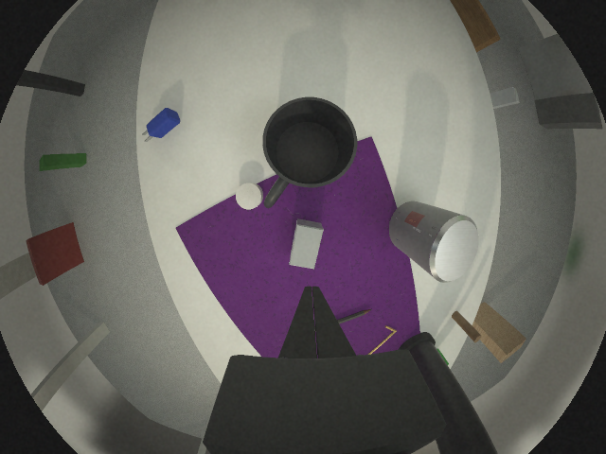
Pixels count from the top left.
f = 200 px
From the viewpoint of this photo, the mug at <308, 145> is 0.23 m away.
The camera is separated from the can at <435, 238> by 0.16 m.
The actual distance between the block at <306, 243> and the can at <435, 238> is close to 0.14 m.
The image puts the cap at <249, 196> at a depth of 0.24 m.
